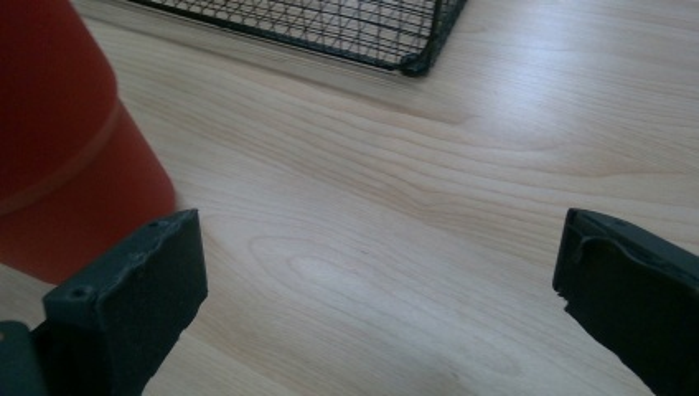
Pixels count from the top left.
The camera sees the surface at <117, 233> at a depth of 14.3 cm.
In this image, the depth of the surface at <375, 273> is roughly 16.2 cm.
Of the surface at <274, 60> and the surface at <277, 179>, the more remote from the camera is the surface at <274, 60>.
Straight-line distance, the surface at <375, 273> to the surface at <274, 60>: 17.2 cm.
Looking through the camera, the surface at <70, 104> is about 10.9 cm away.
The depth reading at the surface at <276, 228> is 17.6 cm.
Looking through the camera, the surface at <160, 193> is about 16.8 cm away.
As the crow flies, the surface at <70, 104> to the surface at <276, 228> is 9.4 cm.
